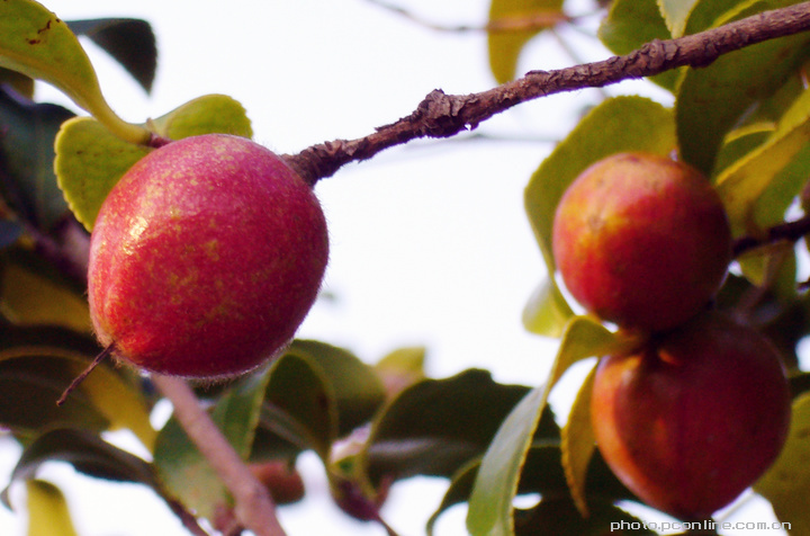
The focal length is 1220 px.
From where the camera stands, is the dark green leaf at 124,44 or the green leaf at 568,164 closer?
green leaf
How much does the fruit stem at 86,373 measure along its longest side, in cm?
1.0
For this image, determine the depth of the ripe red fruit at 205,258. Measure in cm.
14.5
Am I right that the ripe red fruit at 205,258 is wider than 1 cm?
Yes.
